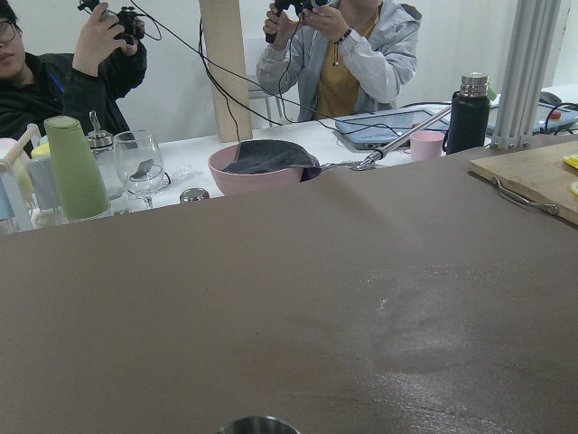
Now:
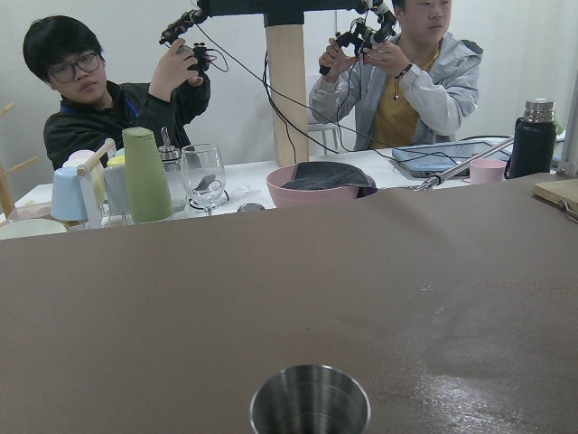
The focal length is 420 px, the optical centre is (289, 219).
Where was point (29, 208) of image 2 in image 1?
out of view
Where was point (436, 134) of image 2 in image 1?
[377, 102]
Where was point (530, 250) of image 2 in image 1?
[466, 231]
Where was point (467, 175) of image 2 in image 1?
[408, 146]
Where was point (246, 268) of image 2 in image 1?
[190, 268]
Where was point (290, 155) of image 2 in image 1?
[232, 130]
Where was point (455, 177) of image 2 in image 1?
[397, 149]
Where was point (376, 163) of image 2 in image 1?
[319, 135]
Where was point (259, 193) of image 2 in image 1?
[202, 174]
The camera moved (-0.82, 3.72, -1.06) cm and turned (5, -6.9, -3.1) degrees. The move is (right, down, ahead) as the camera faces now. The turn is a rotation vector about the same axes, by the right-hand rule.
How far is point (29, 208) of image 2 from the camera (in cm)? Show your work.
In image 1: out of view, so can't triangulate
Depth by eye ≈ 86.2 cm
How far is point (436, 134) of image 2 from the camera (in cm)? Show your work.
In image 1: (377, 102)
Lens distortion: small
Without the rotation = (377, 102) rotated by (-5, 6.9, 3.1) degrees = (434, 144)
Disparity in y = 144 - 134 = 10 px
Pixels from centre = 144 - 219 = -75 px
Depth = (focal length * move down - pixels from centre * move ahead) / disparity = (420 * 3.72 - (-75) * (-1.06)) / 10 = (1562.4 - 79.5) / 10 = 1482.9 / 10 = 148.3 cm
